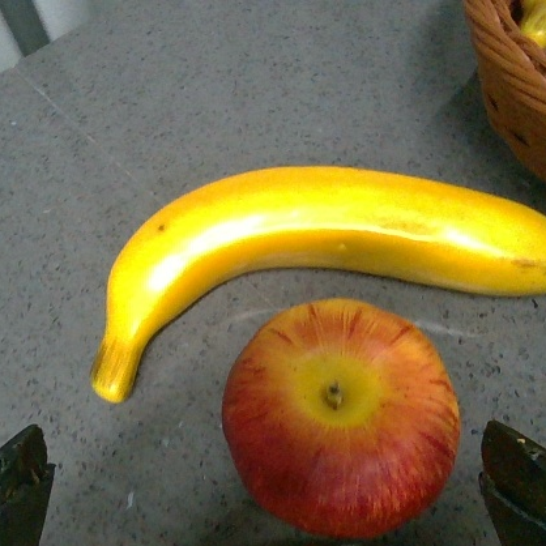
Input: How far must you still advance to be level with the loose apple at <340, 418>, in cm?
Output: It's 2.9 cm.
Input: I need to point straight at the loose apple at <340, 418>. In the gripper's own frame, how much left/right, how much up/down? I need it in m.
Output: It's 0.027 m to the right and 0.022 m down in the gripper's frame.
